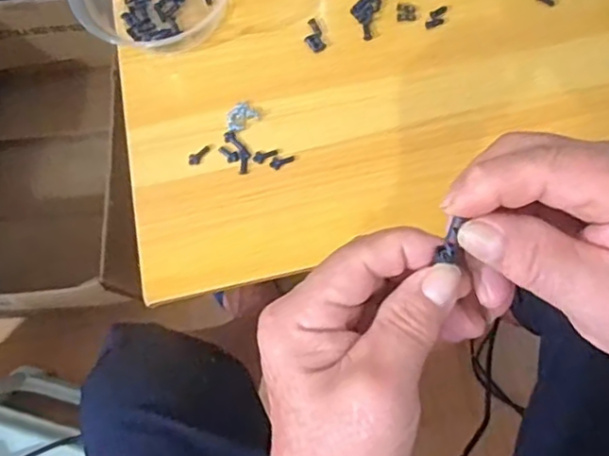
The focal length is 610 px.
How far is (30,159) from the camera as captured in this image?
103.5 cm

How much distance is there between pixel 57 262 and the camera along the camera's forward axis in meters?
1.064

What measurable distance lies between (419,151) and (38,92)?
0.781 metres

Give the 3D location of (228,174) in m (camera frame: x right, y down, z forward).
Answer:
(-0.061, -0.046, 0.497)

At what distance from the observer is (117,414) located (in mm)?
478

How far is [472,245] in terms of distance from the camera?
0.238m

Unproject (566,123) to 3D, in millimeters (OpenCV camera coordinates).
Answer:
(211, -85, 474)

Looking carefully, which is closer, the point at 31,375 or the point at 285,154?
the point at 285,154

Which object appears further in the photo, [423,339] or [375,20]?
[375,20]

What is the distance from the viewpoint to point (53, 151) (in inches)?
41.47

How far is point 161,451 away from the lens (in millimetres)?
467

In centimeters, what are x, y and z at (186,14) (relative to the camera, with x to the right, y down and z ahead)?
(-10.4, -19.0, 52.3)

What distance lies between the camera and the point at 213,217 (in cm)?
49.4

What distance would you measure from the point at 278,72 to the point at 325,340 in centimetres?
32.0

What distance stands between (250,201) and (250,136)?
54 millimetres

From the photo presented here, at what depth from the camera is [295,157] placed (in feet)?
1.622

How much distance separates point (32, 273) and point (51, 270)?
0.096 feet

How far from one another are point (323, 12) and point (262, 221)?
0.631 feet

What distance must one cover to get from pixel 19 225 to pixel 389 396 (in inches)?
37.00

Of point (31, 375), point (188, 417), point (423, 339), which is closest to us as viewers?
point (423, 339)

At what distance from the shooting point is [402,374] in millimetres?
236

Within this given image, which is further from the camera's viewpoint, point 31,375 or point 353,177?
point 31,375

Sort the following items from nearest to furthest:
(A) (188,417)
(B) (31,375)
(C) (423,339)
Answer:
(C) (423,339) < (A) (188,417) < (B) (31,375)
